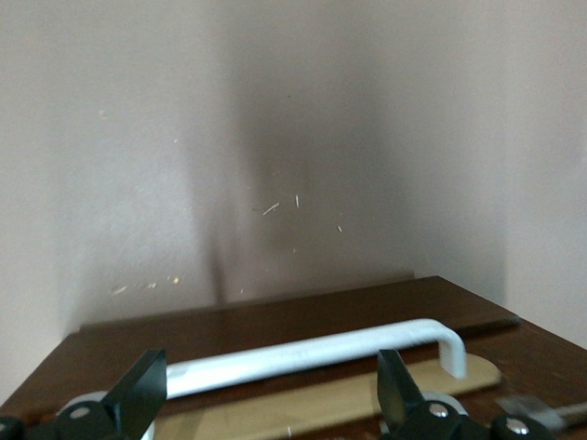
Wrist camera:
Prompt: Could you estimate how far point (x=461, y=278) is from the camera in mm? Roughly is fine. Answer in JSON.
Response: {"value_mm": 363}

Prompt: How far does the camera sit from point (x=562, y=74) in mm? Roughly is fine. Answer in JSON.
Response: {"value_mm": 357}

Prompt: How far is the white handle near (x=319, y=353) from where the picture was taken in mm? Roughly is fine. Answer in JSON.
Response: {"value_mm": 174}

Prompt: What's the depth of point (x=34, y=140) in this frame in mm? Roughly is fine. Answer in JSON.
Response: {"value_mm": 270}

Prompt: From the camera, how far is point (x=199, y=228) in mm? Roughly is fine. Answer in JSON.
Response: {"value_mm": 304}

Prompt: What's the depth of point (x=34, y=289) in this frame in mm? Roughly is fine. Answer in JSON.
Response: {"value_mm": 284}

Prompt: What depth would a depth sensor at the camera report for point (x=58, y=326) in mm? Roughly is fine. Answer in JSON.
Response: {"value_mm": 290}

